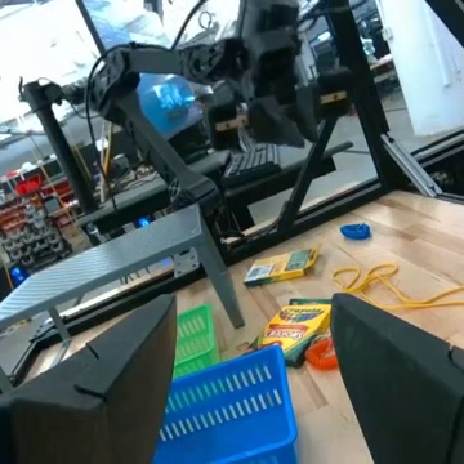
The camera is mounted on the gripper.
how much the gripper must go left-right, up-down and front-back for touching the green basket near (199, 328)? No need to be exact. Reply in plain English.
Roughly 1 inch to the left, 9 inches down and 13 inches forward.

Wrist camera view: which way, up or down, to aim the gripper at the blue basket near (228, 413)? Tell me briefly.
Down, as the camera sees it.

In gripper-forward terms, how far away is the blue basket near (228, 413) from the tips? No need to be exact. Tell me briefly.
Approx. 8 inches.

